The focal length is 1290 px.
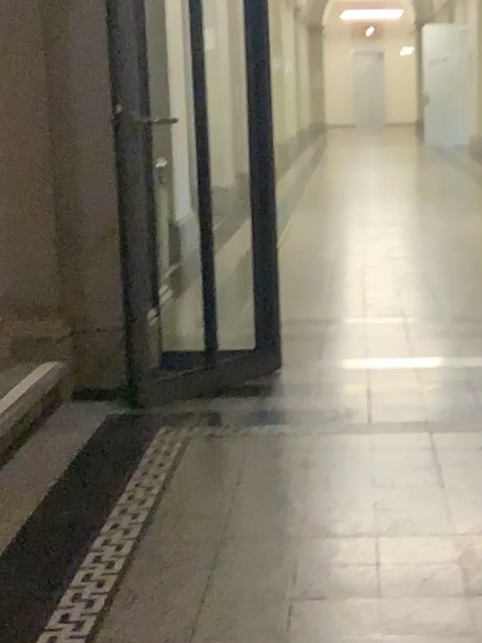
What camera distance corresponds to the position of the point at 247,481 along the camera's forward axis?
3757 millimetres

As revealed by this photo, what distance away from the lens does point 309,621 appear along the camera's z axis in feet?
9.08

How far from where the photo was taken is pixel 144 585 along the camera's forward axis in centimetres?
302

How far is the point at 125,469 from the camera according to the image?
3917 mm

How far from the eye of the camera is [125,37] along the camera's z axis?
14.7 feet

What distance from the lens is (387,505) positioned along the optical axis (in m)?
3.50

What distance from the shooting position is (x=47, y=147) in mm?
4852

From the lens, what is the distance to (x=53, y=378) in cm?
465
